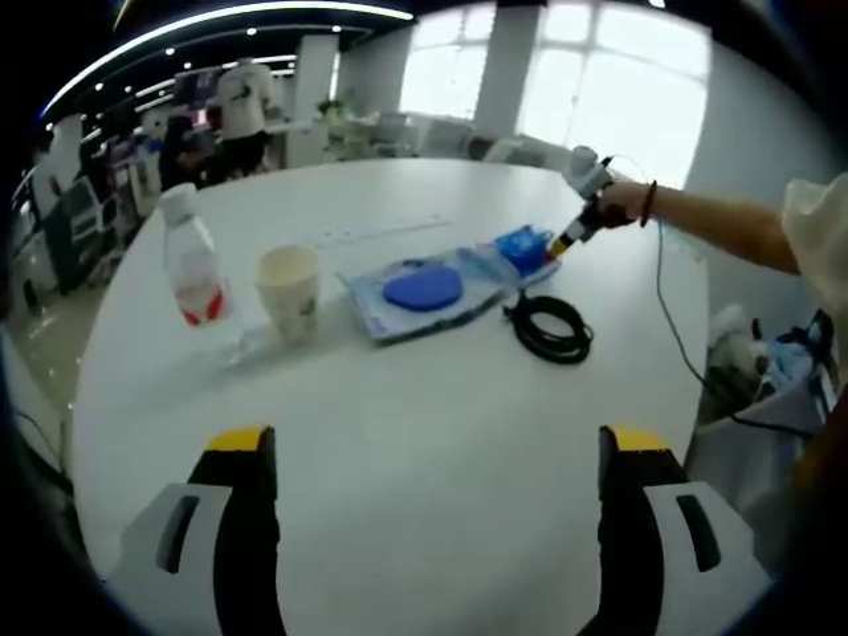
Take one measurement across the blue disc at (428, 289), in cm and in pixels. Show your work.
Real size ≈ 10.3 cm
Opposite edges: (383, 295), (462, 285)
Size in pixels = √((462 − 383)² + (295 − 285)²) = 80 px
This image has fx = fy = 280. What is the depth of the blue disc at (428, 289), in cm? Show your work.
Depth = focal length × real size ÷ size in pixels = 280 × 10.3 ÷ 80 = 36.0 cm
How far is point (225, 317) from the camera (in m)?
0.194
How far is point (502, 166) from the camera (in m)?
1.301
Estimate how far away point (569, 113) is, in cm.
184.1
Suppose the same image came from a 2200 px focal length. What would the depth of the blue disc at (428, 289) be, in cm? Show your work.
Depth = focal length × real size ÷ size in pixels = 2200 × 10.3 ÷ 80 = 283.2 cm
